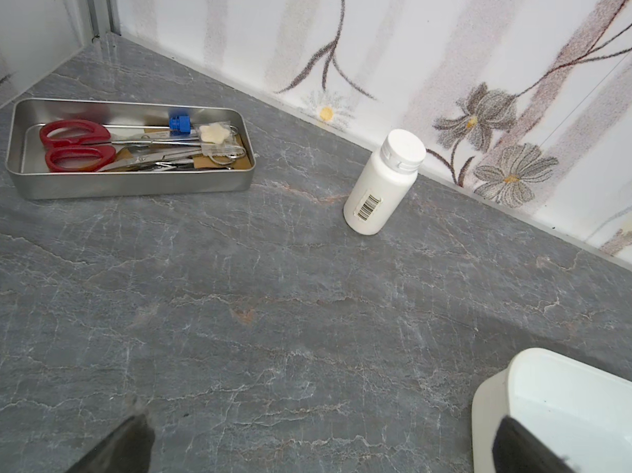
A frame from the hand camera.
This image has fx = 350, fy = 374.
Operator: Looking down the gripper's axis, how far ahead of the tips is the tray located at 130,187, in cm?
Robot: 23.4 cm.
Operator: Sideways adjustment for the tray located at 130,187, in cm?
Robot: Roughly 16.7 cm to the left for the tray located at 130,187.
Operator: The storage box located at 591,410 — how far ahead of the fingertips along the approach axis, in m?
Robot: Looks like 0.170 m.
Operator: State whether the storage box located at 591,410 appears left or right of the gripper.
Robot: From what I can see, right.
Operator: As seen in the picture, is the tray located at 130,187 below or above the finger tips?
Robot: In the picture, the tray located at 130,187 is above the finger tips.
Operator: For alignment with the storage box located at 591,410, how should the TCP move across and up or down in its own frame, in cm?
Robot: Aligning the claw with the storage box located at 591,410 in the gripper frame takes 27.4 cm to the right and 21.4 cm down.
